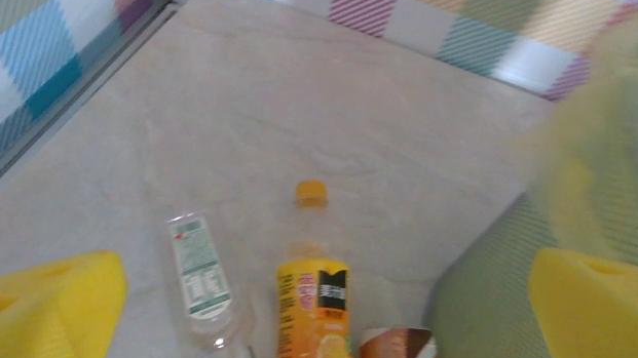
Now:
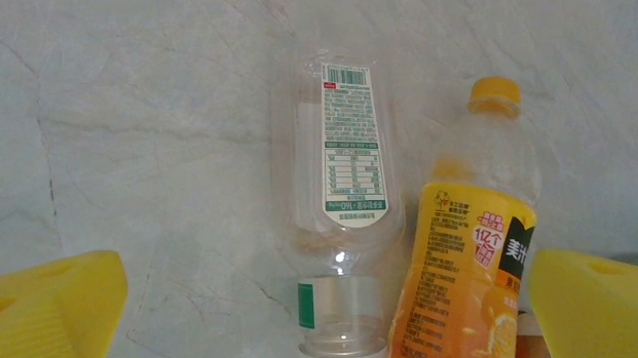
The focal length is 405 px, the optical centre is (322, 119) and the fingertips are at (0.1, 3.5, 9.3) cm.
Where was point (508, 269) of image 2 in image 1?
[324, 305]
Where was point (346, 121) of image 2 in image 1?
[193, 254]
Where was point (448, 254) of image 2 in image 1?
[288, 311]
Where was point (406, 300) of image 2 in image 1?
[275, 353]
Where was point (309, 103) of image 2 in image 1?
[173, 251]
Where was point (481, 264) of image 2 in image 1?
[305, 309]
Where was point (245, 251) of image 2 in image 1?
out of view
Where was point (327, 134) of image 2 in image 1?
[182, 267]
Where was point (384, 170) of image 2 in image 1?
[224, 274]
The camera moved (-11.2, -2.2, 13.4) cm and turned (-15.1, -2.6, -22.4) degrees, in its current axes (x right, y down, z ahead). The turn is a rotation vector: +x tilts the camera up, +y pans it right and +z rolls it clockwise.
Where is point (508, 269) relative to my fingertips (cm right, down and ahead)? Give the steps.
In image 1: (324, 305)
Lens distortion: small
Corrected for the turn = (324, 305) rotated by (15.1, 2.6, 22.4) degrees = (295, 181)
Disparity in x = 295 − 508 = -213 px
Pixels from centre = 295 − 322 = -27 px
Depth = (focal length × move right − pixels from centre × move ahead) ÷ disparity = (405 × (-11.2) − (-27) × 13.4) ÷ (-213) = (-4536 − (-361.8)) ÷ (-213) = -4174.2 ÷ (-213) = 19.6 cm
Right of the camera ≈ 9.1 cm
Down from the camera ≈ 7.4 cm
From the fingertips = (right, down, depth) − fingertips = (9.1, 7.4, 19.6) − (0.1, 3.5, 9.3) = (9.0, 3.9, 10.3) cm
Would closing now pinch that exact spot? no
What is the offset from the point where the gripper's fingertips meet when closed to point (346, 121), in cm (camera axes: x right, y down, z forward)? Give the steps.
In image 1: (193, 254)
Lens distortion: small
Corrected for the turn = (193, 254) rotated by (15.1, 2.6, 22.4) degrees = (197, 92)
Disparity in x = 197 − 346 = -149 px
Pixels from centre = 197 − 322 = -125 px
Depth = (focal length × move right − pixels from centre × move ahead) ÷ disparity = (405 × (-11.2) − (-125) × 13.4) ÷ (-149) = (-4536 − (-1675)) ÷ (-149) = -2861 ÷ (-149) = 19.2 cm
Right of the camera = (x − centre x) × depth ÷ focal length = (346 − 322) × 19.2 ÷ 405 = 1.1 cm
Down from the camera = (y − centre y) × depth ÷ focal length = (121 − 119) × 19.2 ÷ 405 = 0.1 cm
From the fingertips = (right, down, depth) − fingertips = (1.1, 0.1, 19.2) − (0.1, 3.5, 9.3) = (1.0, -3.4, 9.9) cm
Would closing now pinch that exact spot? no
